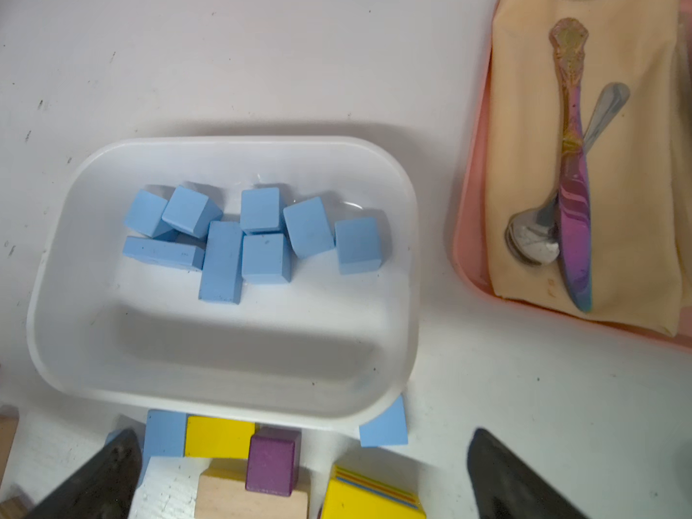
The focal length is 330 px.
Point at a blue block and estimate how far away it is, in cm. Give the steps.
Location: (304, 216)
Opposite edges: (288, 234), (328, 222)
Size in pixels = √((328 - 288)² + (234 - 222)²) = 42 px
Real size ≈ 3.0 cm
Depth = focal length × real size / size in pixels = 330 × 3.0 / 42 = 23.6 cm
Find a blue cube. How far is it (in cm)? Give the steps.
Location: (356, 233)
Opposite edges: (336, 248), (380, 242)
Size in pixels = √((380 - 336)² + (248 - 242)²) = 44 px
Real size ≈ 3.1 cm
Depth = focal length × real size / size in pixels = 330 × 3.1 / 44 = 23.2 cm
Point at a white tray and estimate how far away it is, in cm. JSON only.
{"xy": [304, 356], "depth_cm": 24.4}
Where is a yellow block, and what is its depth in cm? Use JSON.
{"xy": [372, 516], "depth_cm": 19.1}
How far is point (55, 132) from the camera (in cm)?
33.5
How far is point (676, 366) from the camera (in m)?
0.211
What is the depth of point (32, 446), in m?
0.257
